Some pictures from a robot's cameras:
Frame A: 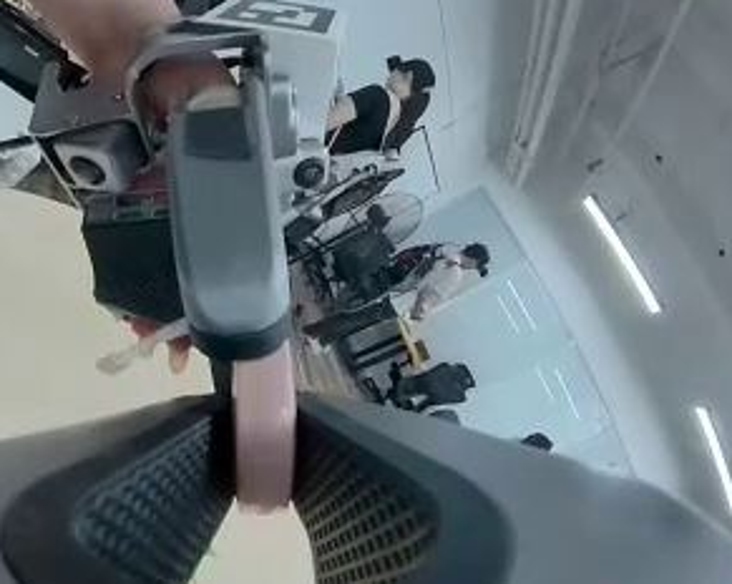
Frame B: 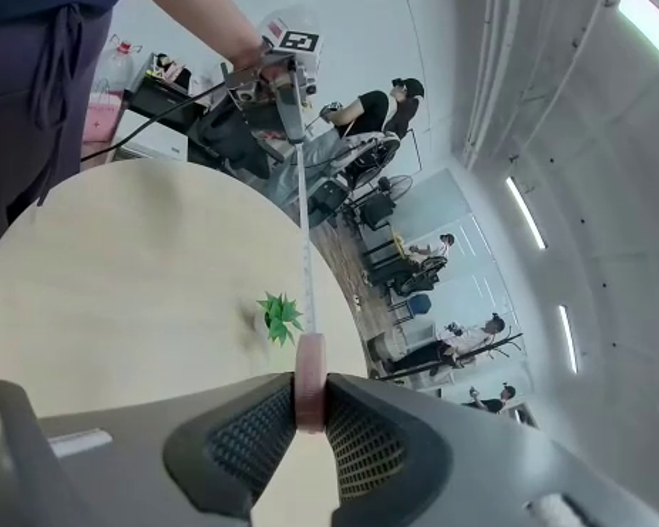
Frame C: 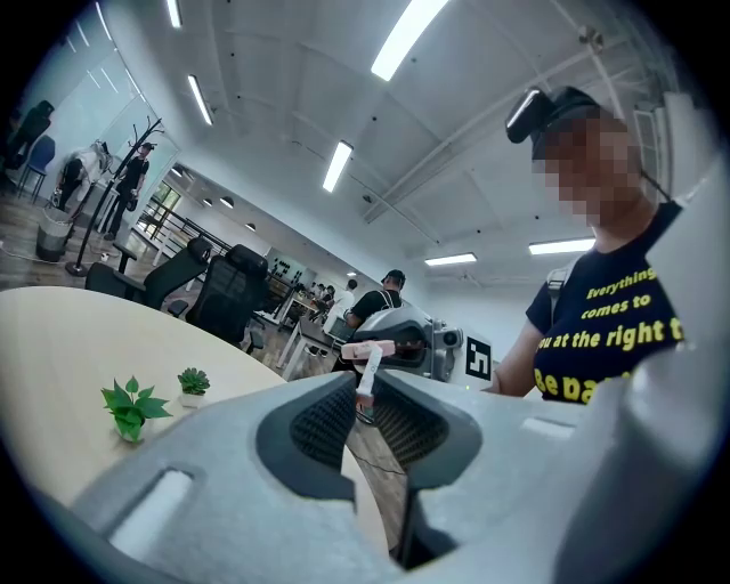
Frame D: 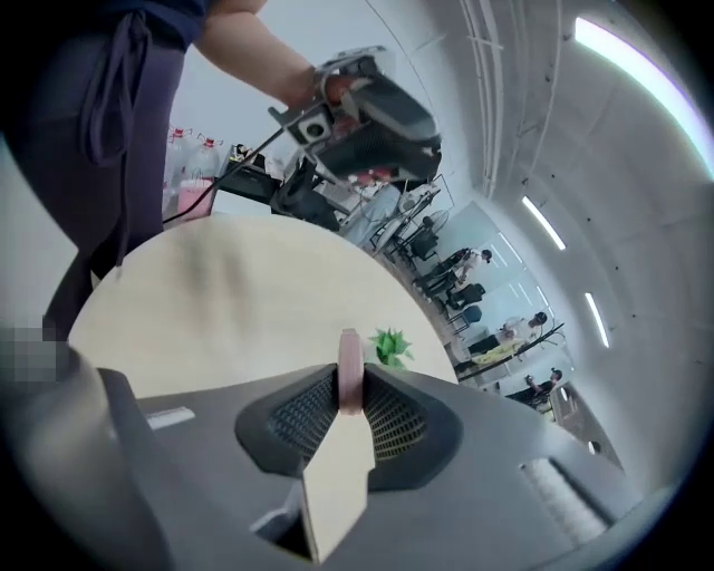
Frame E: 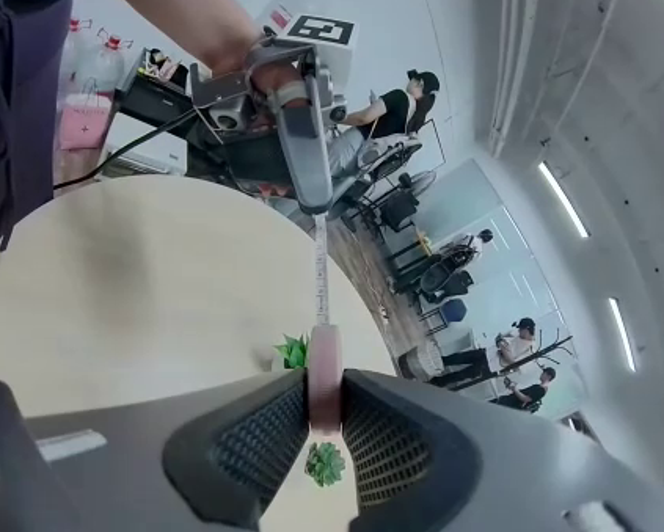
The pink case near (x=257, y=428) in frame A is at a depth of 0.10m.
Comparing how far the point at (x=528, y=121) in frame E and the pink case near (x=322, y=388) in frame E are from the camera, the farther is the point at (x=528, y=121) in frame E.
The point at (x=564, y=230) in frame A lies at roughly 4.42m from the camera.
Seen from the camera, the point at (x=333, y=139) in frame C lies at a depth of 2.55m.
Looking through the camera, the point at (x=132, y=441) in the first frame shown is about 0.07m away.
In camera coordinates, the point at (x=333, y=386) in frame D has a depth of 0.09m.
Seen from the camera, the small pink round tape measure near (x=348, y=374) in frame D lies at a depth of 0.09m.
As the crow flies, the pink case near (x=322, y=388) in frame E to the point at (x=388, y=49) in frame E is 2.52m.
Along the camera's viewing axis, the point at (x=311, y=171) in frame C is 3.54m out.
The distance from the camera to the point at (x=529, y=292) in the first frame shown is 4.43m.
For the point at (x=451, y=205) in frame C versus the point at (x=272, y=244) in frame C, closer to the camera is the point at (x=451, y=205) in frame C.
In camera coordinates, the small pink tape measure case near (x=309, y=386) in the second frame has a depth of 0.09m.
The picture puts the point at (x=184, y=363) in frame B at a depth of 0.27m.
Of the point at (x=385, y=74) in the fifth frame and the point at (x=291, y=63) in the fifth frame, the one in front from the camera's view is the point at (x=291, y=63) in the fifth frame.
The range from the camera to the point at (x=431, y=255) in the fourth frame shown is 3.97m.
